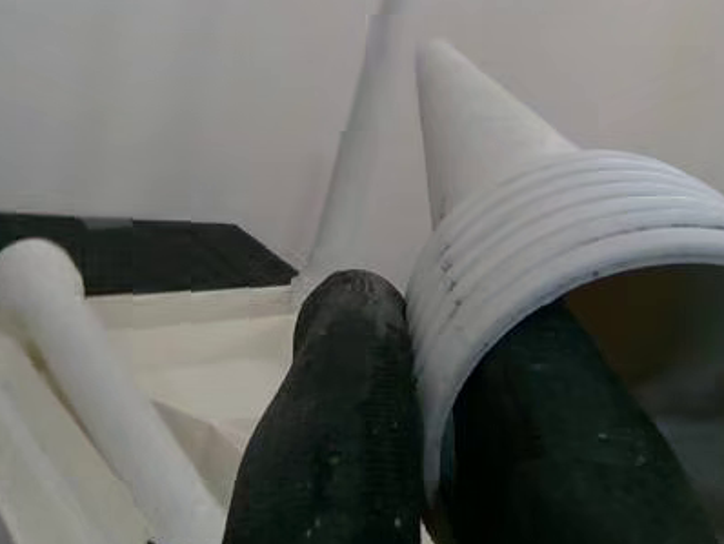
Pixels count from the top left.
The surface at 506,426 is how far from the camera (centimetres)?
Answer: 6.2
At what distance from the camera does the surface at 548,193 appear (centimetres)?
Answer: 7.4
Say how far the surface at 468,310 is from the surface at 384,295. [centimetres]
Answer: 1.0
Need the farther of the surface at 182,237 and the surface at 384,295 from the camera.
Answer: surface at 182,237
Is the surface at 468,310 nearer than 4 cm to the camera or not?
Answer: no
Distance of the surface at 182,237 relative to the surface at 548,193 (centimetres)?
Answer: 72.8
